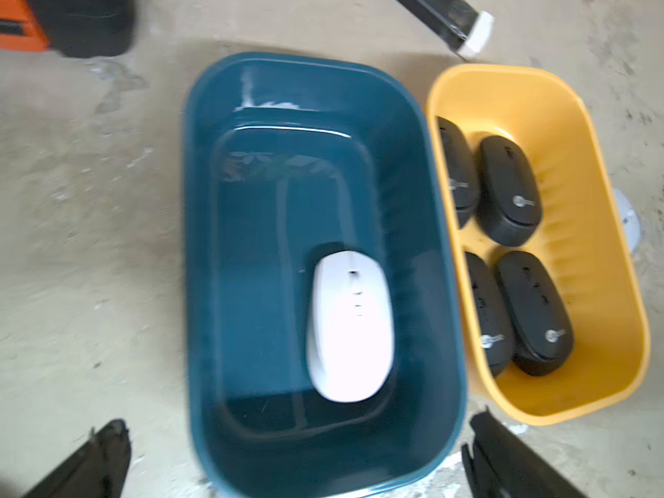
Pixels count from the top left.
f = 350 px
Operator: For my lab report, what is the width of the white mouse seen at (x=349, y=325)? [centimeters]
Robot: approx. 6.1 cm
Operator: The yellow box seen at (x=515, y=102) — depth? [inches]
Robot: approx. 12.3 in
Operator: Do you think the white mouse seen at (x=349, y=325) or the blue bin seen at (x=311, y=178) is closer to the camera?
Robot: the white mouse
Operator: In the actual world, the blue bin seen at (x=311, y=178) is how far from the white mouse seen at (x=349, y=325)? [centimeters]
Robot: approx. 11.2 cm
